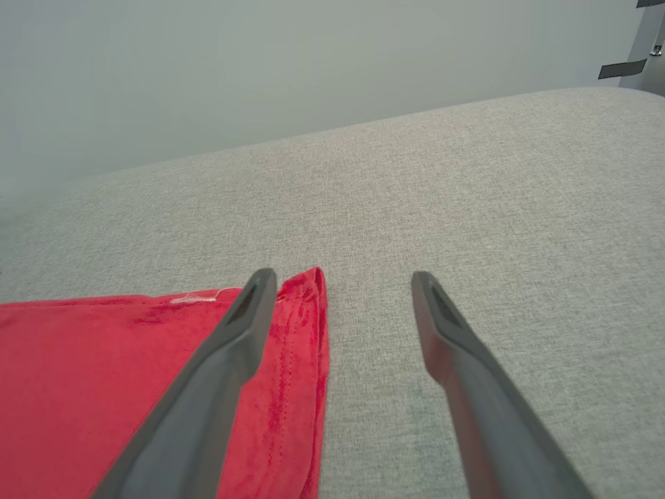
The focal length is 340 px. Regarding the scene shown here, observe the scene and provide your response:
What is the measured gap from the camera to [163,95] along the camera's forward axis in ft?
1.75

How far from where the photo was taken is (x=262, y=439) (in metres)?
0.14

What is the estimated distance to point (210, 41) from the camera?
0.48 metres

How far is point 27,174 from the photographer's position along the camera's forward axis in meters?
0.65

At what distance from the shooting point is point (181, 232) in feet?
0.82

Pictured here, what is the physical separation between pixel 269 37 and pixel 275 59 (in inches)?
1.22

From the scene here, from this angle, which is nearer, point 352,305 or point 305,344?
point 305,344

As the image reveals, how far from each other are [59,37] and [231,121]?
26.2 centimetres

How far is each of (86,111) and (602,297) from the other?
2.348ft

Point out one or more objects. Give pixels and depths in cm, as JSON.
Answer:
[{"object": "pale wall", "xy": [235, 77], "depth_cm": 51.3}]

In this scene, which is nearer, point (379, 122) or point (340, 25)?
point (379, 122)

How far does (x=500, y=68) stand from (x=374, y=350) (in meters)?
0.52

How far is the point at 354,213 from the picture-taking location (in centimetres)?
23.2

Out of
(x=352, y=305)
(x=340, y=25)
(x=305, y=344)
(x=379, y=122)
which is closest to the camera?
(x=305, y=344)

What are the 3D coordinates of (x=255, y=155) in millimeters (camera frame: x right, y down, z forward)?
(-76, -93, 335)

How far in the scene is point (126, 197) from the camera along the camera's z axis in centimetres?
31.1

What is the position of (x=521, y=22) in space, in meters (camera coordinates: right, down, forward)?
(0.260, -0.311, 0.454)

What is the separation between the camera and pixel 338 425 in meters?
0.14
